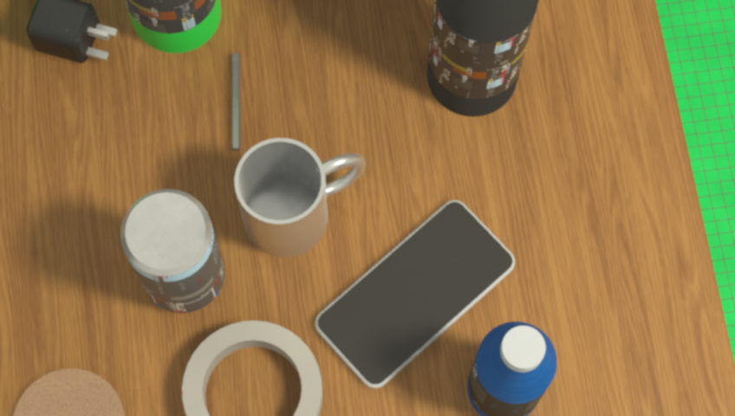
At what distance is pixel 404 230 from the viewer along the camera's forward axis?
120.2cm

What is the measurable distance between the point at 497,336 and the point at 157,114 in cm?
36.0

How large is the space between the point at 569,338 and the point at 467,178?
0.15 m

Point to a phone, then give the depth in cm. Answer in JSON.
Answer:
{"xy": [414, 294], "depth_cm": 117.8}

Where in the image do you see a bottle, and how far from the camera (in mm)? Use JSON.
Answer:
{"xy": [511, 370], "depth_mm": 1036}

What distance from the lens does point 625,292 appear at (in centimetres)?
118.8

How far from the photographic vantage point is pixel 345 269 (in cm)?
119.2

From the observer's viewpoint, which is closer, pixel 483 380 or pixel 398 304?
pixel 483 380

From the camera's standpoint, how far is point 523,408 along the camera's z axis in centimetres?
109.7

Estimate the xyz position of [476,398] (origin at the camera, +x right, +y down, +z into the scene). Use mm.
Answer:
(82, 144, 1125)

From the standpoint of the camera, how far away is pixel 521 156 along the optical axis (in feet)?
4.01

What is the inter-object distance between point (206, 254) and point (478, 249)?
0.23 metres

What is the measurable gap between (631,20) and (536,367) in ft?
1.20

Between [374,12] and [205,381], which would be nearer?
[205,381]

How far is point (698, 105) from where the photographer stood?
221.6 centimetres

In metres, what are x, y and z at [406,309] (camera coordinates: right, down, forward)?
(0.031, 0.080, 1.174)

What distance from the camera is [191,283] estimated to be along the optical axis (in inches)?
43.43

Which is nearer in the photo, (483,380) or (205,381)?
(483,380)

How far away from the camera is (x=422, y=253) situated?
1188mm
